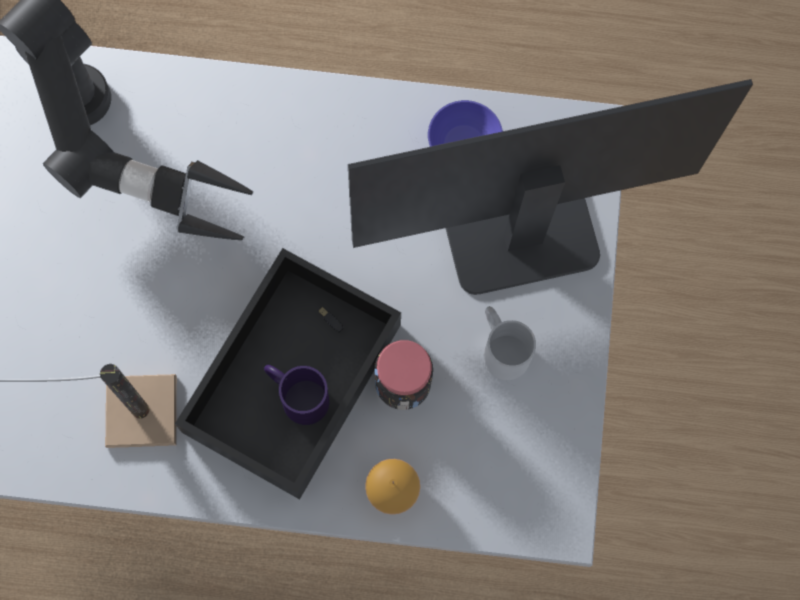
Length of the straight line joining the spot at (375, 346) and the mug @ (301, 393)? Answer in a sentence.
The distance from the spot at (375, 346) to the mug @ (301, 393) is 0.14 m.
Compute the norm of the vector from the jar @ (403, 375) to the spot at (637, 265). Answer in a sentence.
The 3D distance between the jar @ (403, 375) and the spot at (637, 265) comes to 1.22 m.
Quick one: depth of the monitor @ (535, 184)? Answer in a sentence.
From where the picture was taken, the monitor @ (535, 184) is about 1.90 m away.
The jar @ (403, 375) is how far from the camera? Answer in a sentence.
The camera is separated from the jar @ (403, 375) by 2.00 m.
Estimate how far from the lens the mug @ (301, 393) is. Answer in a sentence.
The distance between the camera and the mug @ (301, 393) comes out to 2.10 m.
